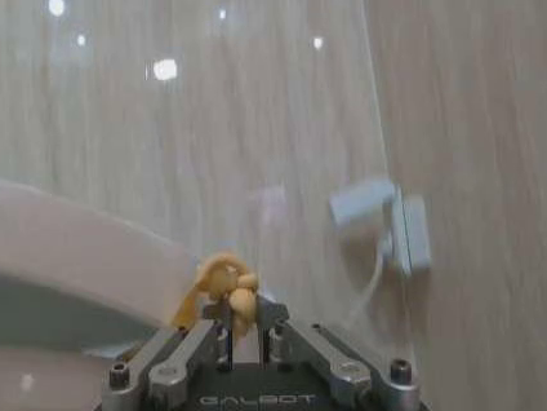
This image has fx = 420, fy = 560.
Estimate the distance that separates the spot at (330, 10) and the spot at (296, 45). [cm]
8.5 cm.
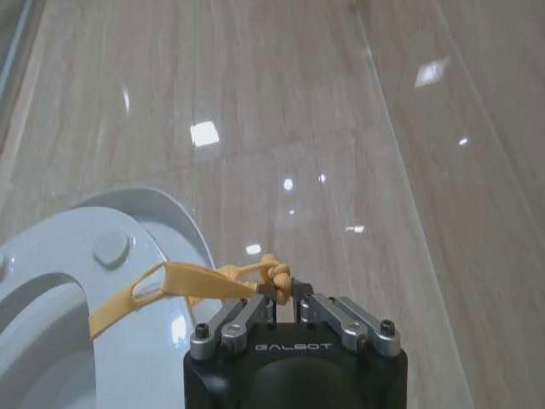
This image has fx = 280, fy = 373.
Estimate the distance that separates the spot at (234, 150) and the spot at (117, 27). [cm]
60.5 cm.
